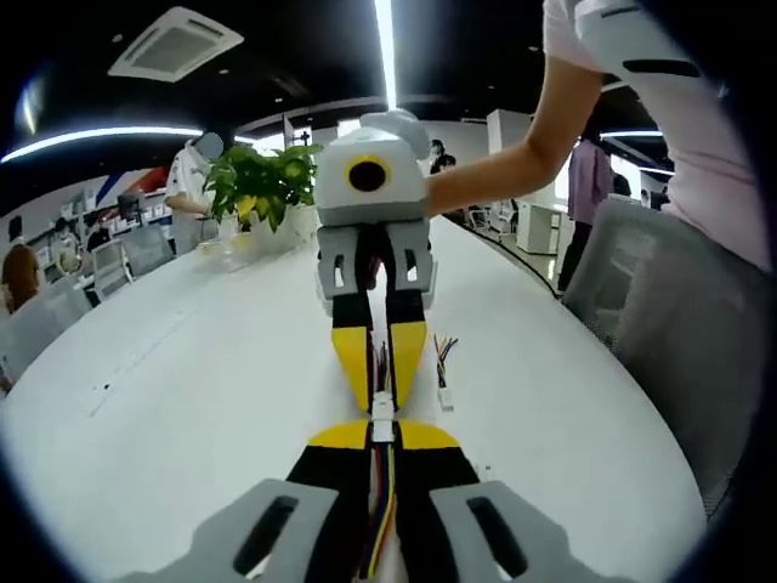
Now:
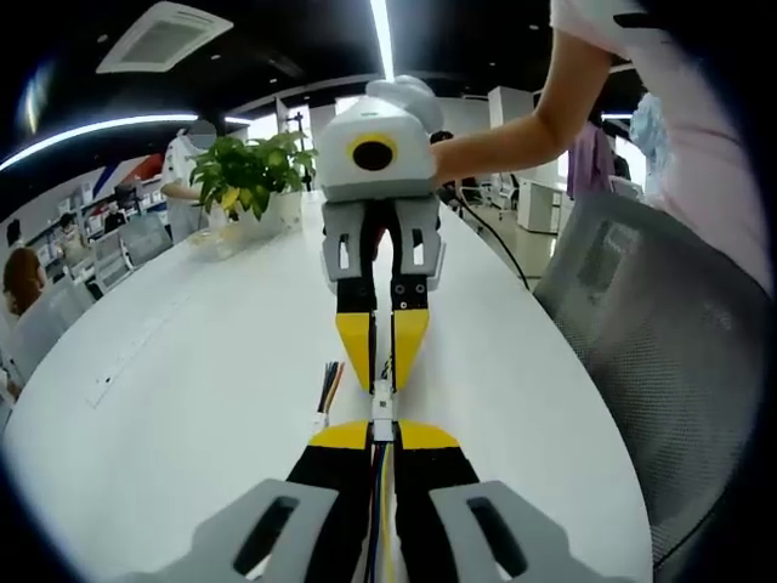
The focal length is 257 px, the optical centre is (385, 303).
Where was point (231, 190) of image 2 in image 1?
[246, 198]
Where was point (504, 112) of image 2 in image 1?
[502, 135]
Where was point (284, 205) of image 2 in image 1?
[300, 219]
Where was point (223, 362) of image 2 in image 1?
[248, 370]
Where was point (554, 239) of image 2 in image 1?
[552, 260]
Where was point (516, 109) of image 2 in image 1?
[514, 132]
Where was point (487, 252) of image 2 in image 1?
[507, 265]
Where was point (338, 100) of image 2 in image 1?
[340, 122]
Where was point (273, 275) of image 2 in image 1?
[293, 285]
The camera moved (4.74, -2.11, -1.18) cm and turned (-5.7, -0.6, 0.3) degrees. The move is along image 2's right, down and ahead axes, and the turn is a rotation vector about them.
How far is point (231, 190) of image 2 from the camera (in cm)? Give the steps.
Same point in image 1: (246, 198)
Lens distortion: too large to triangulate
Depth by eye ≈ 49.8 cm
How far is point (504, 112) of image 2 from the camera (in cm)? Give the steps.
Same point in image 1: (502, 135)
Lens distortion: too large to triangulate
Depth by eye ≈ 369.3 cm
